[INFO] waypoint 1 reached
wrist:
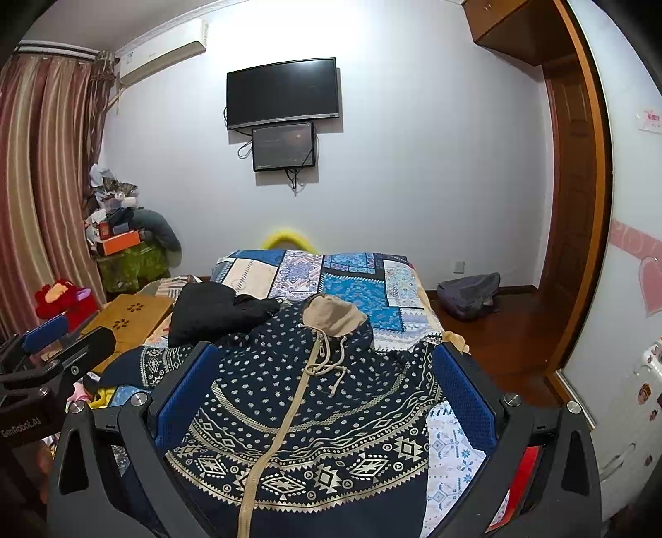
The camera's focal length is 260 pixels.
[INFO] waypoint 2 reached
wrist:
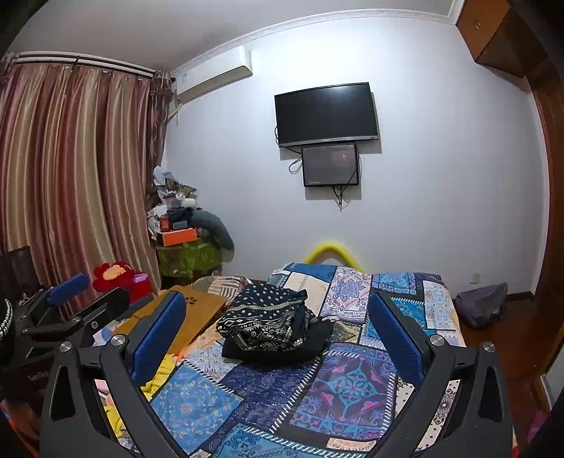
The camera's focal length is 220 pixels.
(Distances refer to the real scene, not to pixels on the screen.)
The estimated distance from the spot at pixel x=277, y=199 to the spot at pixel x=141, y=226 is 1.22 m.
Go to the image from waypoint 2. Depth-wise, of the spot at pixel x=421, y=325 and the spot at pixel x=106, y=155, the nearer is the spot at pixel x=421, y=325.
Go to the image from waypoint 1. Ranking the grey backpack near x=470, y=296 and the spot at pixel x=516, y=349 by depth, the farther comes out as the grey backpack near x=470, y=296.
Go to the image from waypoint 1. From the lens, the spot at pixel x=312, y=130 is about 1.37 m away.
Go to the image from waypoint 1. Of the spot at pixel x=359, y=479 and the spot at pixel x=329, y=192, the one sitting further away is the spot at pixel x=329, y=192.
